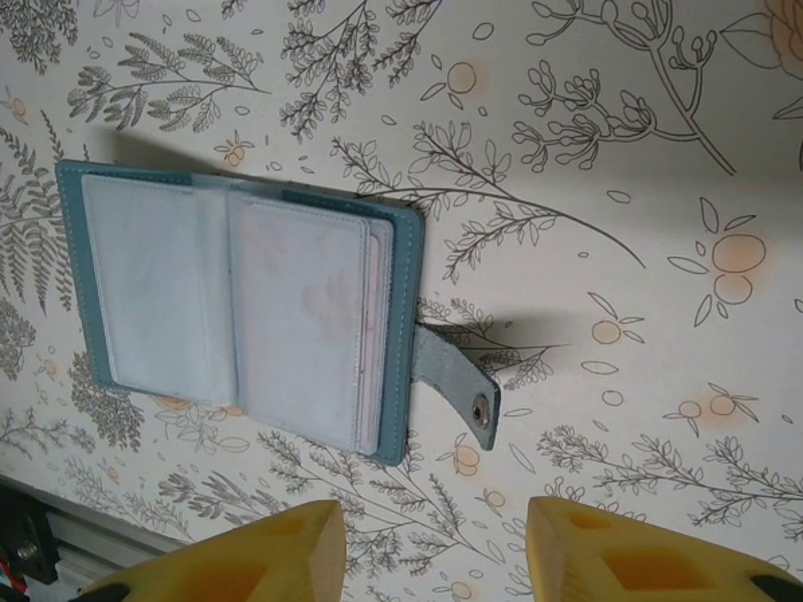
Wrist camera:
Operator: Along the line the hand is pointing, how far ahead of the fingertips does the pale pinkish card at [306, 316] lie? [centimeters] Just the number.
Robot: 11.3
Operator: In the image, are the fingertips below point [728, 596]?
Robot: no
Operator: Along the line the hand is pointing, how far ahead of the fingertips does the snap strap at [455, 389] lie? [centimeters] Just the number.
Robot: 8.2
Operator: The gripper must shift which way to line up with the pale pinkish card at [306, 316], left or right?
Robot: left
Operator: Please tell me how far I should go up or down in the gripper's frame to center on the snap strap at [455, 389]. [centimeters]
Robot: down 2.4
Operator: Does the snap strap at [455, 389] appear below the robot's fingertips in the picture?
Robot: no
